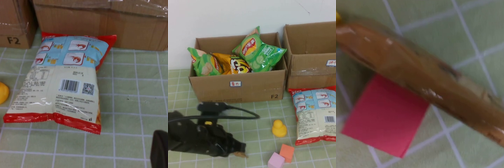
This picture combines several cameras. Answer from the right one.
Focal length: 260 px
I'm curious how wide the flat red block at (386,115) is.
Maybe 1.3 inches.
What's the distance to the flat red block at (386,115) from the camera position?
I'd say 5.4 inches.
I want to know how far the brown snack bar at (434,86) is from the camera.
Maybe 5.4 inches.
